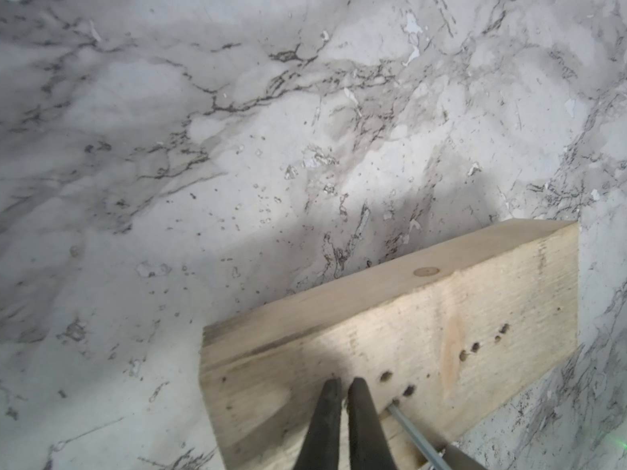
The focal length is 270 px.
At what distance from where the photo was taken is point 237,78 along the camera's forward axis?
0.11 m

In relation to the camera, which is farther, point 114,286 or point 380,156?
point 380,156

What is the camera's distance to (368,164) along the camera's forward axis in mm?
126

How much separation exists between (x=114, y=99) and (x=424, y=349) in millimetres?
137

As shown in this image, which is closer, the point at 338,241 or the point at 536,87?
the point at 338,241

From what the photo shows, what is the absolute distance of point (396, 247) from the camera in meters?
0.14

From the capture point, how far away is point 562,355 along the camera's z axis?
5.52 inches

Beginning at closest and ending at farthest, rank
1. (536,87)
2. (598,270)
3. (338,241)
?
(338,241), (536,87), (598,270)

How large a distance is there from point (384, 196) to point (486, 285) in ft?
0.19

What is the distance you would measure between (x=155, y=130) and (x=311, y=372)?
93 mm

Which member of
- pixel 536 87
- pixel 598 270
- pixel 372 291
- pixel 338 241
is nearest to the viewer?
pixel 372 291

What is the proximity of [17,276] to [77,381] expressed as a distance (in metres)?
0.04

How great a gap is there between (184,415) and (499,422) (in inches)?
7.63

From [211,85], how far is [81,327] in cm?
9.0

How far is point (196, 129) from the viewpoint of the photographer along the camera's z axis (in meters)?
0.10

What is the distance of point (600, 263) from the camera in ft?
0.65

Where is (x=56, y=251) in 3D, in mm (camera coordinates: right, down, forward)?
(-81, 5, 94)

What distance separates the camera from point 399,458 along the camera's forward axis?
9.7 cm

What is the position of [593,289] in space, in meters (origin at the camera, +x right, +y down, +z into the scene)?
(0.226, 0.041, 0.197)

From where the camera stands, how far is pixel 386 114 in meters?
0.13

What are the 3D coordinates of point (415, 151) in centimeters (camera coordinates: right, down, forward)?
(5.3, -4.0, 13.4)

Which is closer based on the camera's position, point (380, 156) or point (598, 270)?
point (380, 156)

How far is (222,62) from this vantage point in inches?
4.09
